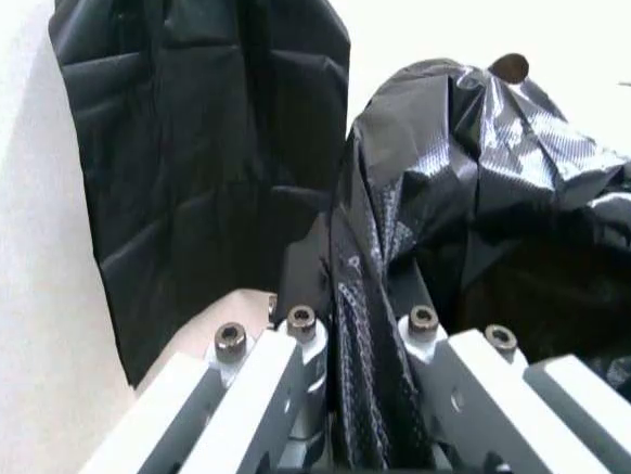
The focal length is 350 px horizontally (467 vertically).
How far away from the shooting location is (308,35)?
0.36 meters

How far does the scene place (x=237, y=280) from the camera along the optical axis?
1.552ft

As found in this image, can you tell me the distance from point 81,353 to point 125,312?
0.333 feet

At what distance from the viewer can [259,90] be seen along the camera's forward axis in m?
0.39

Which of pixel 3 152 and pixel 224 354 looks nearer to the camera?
pixel 224 354

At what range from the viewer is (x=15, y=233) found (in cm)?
31.7

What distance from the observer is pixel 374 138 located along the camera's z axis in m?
0.12

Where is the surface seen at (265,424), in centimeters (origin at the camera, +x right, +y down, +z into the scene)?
(-1.0, 2.7, 6.6)

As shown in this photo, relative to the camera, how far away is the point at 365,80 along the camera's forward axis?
493 mm

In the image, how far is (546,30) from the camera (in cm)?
70.1

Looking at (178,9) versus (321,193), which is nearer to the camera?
(178,9)

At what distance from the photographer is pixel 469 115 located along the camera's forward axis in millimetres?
134

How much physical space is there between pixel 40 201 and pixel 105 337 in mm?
132

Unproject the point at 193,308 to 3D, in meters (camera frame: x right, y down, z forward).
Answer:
(-0.149, 0.066, 0.429)

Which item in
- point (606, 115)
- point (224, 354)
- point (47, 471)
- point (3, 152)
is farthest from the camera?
point (606, 115)

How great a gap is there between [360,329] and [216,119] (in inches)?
13.00

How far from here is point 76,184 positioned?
0.33 m

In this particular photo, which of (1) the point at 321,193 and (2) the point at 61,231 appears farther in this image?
(1) the point at 321,193

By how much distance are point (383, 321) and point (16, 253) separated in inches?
14.76

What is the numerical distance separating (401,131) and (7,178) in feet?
1.15

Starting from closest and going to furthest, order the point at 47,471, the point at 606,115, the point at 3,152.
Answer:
the point at 3,152, the point at 47,471, the point at 606,115

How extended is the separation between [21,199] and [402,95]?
1.144 ft

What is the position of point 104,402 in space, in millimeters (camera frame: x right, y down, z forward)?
(-251, 148, 413)
